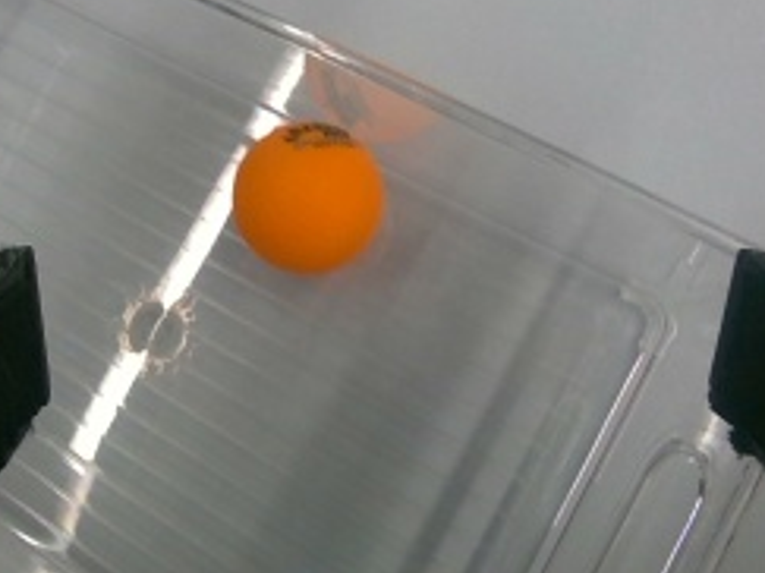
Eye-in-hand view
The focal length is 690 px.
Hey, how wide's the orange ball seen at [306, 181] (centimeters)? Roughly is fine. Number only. 4
